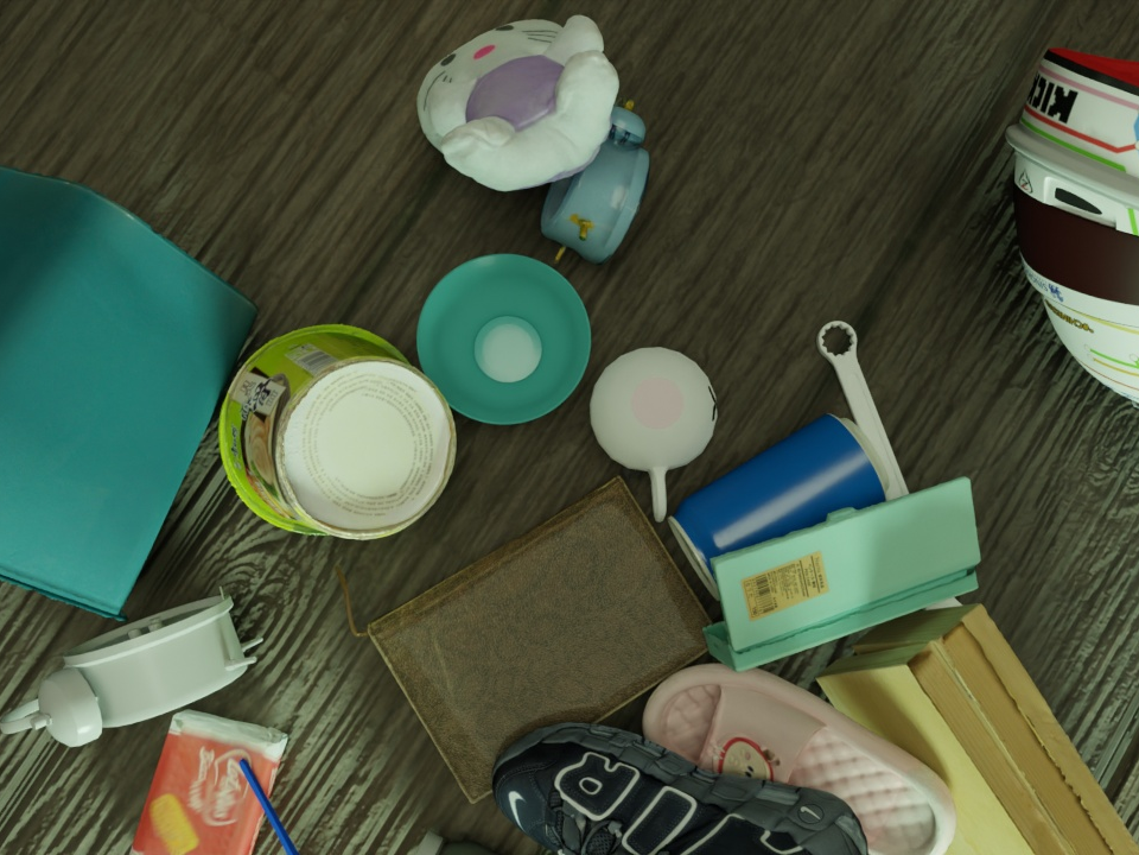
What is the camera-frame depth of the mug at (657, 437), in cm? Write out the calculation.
Opposite edges: (652, 347), (658, 522)
Actual span parallel to the image plane ≈ 12.5 cm
Span in the image = √((658 - 652)² + (522 - 347)²) = 175 px
Focal length ≈ 1090 px
Depth = focal length × actual span / span in the image = 1090 × 12.5 / 175 = 77.9 cm
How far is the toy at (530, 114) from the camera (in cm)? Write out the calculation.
Opposite edges: (417, 95), (617, 95)
Actual span parallel to the image plane ≈ 13.7 cm
Span in the image = 617 - 417 = 200 px
Depth = focal length × actual span / span in the image = 1090 × 13.7 / 200 = 74.7 cm
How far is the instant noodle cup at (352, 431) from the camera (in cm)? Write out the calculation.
Opposite edges: (218, 431), (456, 431)
Actual span parallel to the image plane ≈ 15.8 cm
Span in the image = 456 - 218 = 238 px
Depth = focal length × actual span / span in the image = 1090 × 15.8 / 238 = 72.4 cm
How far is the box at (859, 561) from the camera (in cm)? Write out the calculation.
Opposite edges: (703, 631), (977, 532)
Actual span parallel to the image plane ≈ 19.9 cm
Span in the image = √((977 - 703)² + (631 - 532)²) = 291 px
Depth = focal length × actual span / span in the image = 1090 × 19.9 / 291 = 74.5 cm
